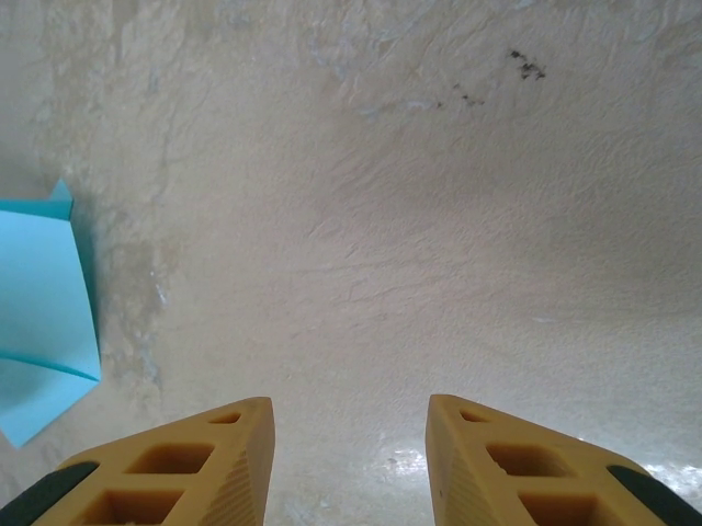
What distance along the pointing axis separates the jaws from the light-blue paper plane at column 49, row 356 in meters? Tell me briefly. The light-blue paper plane at column 49, row 356: 0.140 m.
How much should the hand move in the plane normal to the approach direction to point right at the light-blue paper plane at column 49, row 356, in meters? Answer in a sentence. Shift 0.188 m left and 0.101 m down.
